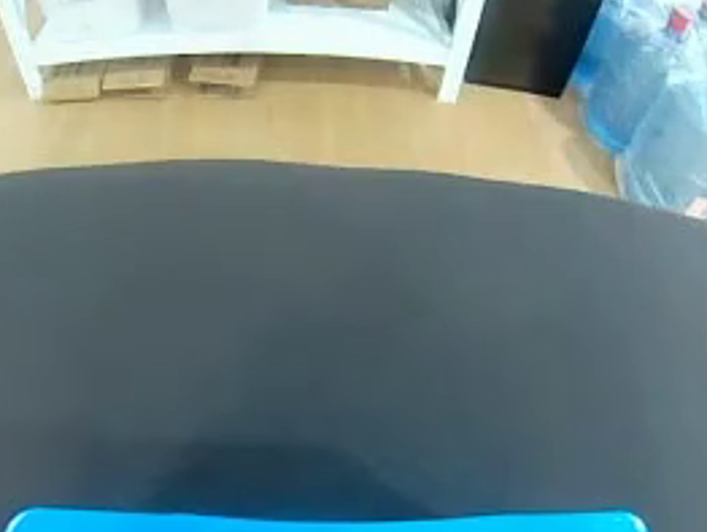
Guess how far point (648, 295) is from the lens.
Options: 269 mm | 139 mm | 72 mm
269 mm
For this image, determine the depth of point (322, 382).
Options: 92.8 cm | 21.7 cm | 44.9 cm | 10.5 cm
21.7 cm
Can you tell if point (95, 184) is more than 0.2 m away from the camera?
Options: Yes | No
Yes
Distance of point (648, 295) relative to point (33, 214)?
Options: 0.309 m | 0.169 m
0.309 m
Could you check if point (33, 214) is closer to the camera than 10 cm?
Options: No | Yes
No
